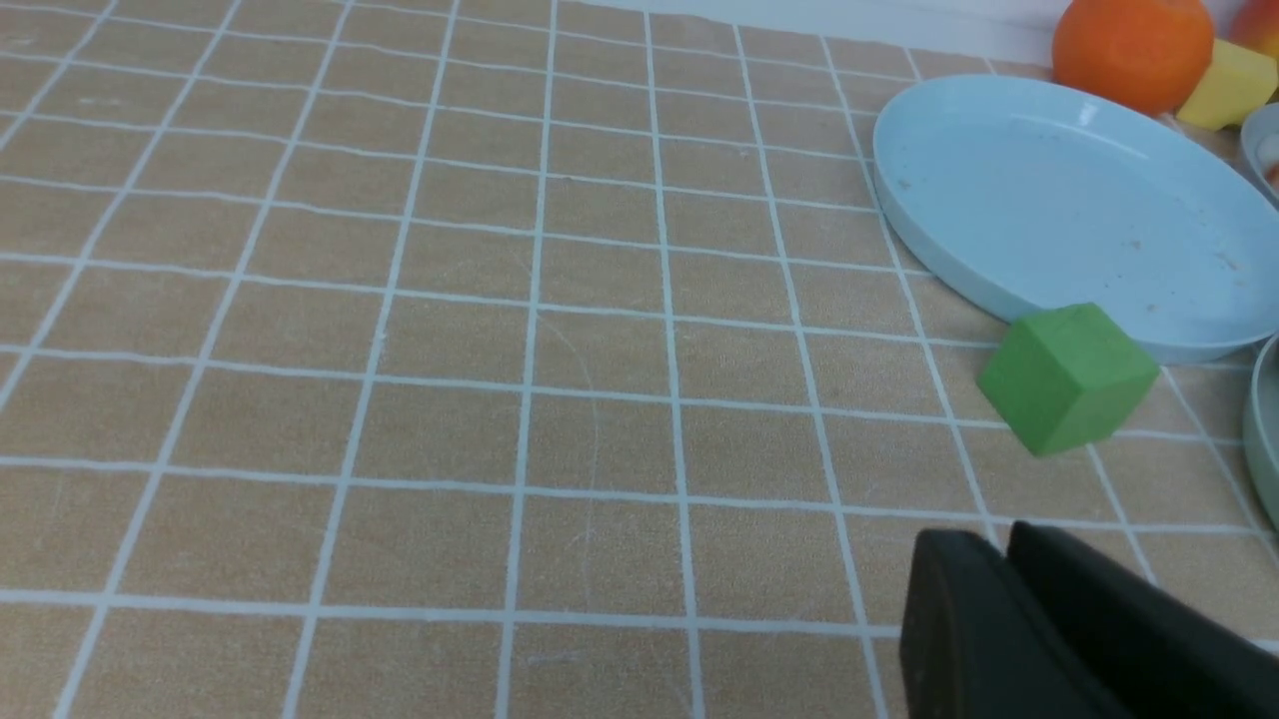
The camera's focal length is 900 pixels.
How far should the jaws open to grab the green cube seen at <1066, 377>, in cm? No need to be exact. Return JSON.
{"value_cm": 5}
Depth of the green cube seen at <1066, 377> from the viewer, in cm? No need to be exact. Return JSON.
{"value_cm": 28}
